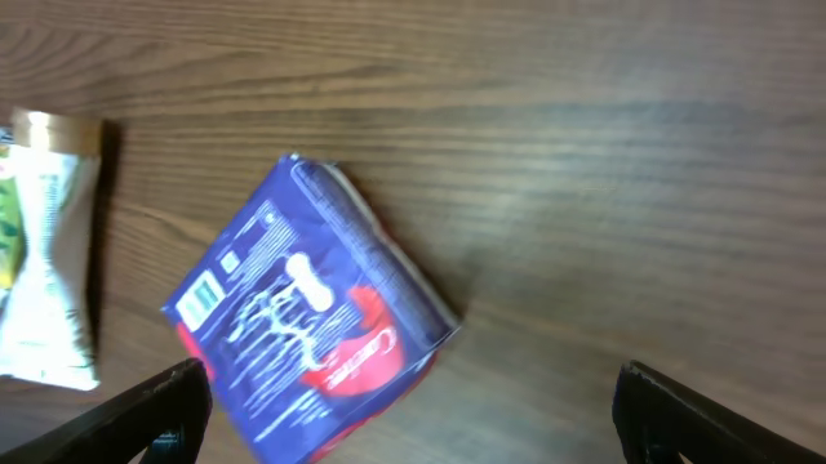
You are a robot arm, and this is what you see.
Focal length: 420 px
### Which way, left or right, should the barcode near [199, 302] be pushed, as seen from the camera, to bring it to the middle of the picture?
Right

### Suppose the robot wants the barcode to leave its view as fast as possible. Should it rotate the camera left or right?
Right

